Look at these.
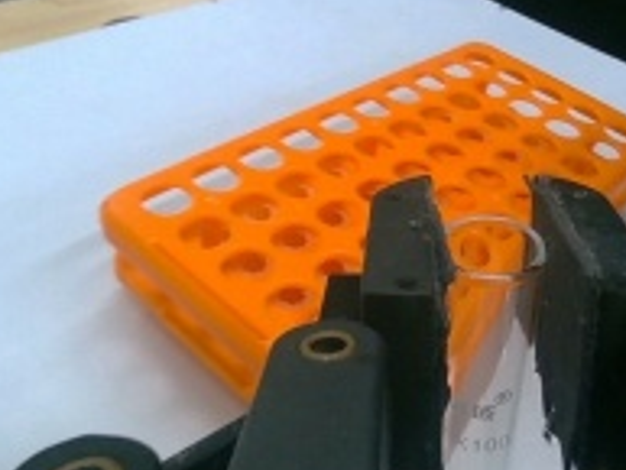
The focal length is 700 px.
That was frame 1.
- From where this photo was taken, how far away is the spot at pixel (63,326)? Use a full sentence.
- The range from the camera to the spot at pixel (63,326) is 27.9 cm.
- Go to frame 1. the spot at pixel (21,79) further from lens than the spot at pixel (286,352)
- yes
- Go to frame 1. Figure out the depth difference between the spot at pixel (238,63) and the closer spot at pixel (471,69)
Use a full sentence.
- Taking the spot at pixel (471,69) as the reference, the spot at pixel (238,63) is farther away by 7.0 cm.
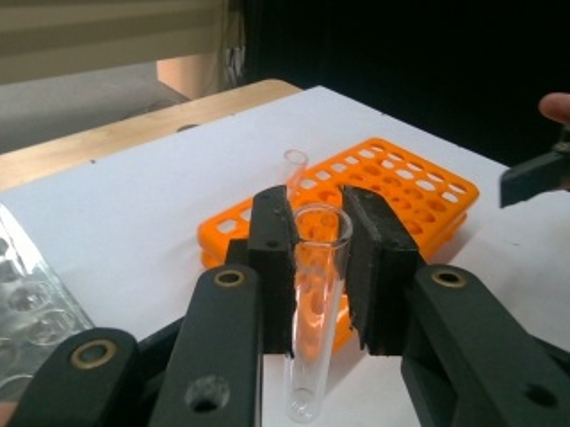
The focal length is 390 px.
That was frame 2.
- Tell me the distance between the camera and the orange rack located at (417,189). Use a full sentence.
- The orange rack located at (417,189) lies at roughly 35.1 cm from the camera.
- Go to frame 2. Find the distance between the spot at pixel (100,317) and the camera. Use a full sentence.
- The estimated depth of the spot at pixel (100,317) from the camera is 26.0 cm.
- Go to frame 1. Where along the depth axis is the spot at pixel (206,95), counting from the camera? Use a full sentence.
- The spot at pixel (206,95) has a depth from the camera of 41.3 cm.
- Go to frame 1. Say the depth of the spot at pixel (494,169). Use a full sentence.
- Along the camera's viewing axis, the spot at pixel (494,169) is 29.8 cm out.
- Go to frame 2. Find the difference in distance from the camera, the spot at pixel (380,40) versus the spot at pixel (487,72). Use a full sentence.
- The depth of the spot at pixel (380,40) exceeds that of the spot at pixel (487,72) by 20.0 cm.
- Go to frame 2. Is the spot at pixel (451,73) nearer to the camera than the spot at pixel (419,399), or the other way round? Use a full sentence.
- In the comparison between the spot at pixel (419,399) and the spot at pixel (451,73), the closer to the camera is the spot at pixel (419,399).
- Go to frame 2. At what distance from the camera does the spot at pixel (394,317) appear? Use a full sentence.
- The spot at pixel (394,317) appears at a camera distance of 8.3 cm.
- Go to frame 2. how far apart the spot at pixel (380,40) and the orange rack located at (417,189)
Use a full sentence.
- The spot at pixel (380,40) and the orange rack located at (417,189) are 105.1 cm apart.
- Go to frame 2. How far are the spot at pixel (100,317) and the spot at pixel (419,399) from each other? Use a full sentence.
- The Euclidean distance from the spot at pixel (100,317) to the spot at pixel (419,399) measures 24.4 cm.
